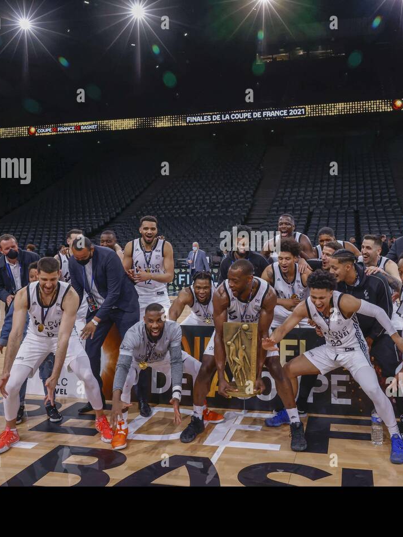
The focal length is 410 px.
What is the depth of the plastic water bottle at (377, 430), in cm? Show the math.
Opposite edges: (374, 411), (377, 445)
Actual size ≈ 31.7 cm
Apparent size = √((377 − 374)² + (445 − 411)²) = 34 px
Distance from the camera = focal length × actual size / apparent size = 410 × 31.7 / 34 = 382.3 cm
